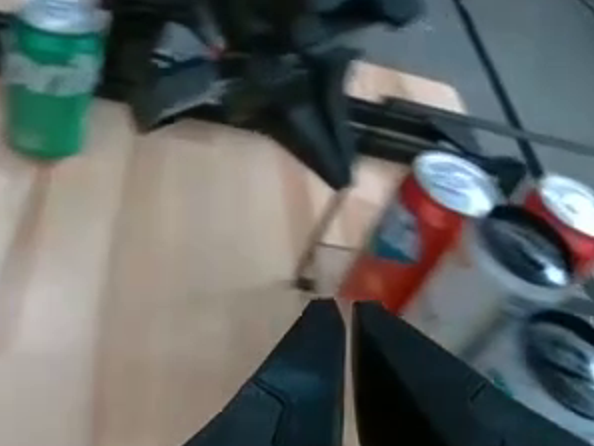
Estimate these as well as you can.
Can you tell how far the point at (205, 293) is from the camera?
48.7 centimeters from the camera.
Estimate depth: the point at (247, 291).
50.2 centimeters.
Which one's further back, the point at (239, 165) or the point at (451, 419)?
the point at (239, 165)
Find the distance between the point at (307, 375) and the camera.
7.6 centimeters or so.
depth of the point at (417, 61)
Maybe 279.7 centimeters.
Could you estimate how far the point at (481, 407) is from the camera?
6.9 centimeters.
